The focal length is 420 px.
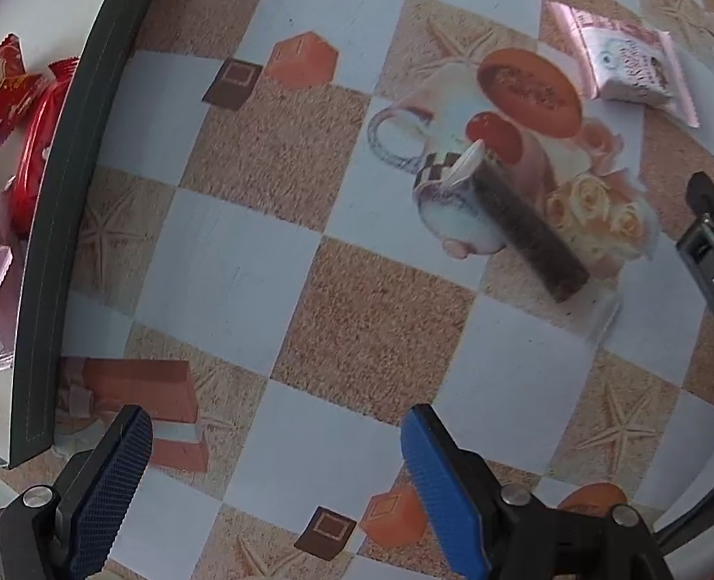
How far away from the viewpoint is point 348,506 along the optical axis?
0.163 meters

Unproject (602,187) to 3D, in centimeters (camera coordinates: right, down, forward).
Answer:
(11.5, -4.6, 16.5)

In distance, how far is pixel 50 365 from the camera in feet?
0.495

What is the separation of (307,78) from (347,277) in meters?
0.085

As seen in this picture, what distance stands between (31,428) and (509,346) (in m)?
0.212

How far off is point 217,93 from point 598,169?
0.173 m

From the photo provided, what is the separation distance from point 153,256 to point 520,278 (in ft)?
0.497

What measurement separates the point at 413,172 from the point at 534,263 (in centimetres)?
6.0

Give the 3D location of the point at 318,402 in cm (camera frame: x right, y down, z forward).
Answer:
(-1.5, 4.4, 16.2)

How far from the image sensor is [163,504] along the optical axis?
159 mm

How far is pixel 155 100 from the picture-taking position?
6.22 inches

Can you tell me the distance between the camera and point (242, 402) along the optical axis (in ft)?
0.527

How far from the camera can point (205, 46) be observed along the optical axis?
0.159m

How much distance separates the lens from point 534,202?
16.4 cm

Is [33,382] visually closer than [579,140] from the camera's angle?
Yes

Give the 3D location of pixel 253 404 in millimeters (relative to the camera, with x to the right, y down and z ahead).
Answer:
(-41, 46, 161)

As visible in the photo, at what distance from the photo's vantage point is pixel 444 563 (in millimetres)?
166

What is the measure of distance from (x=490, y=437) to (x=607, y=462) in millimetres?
71

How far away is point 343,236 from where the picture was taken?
0.162 m
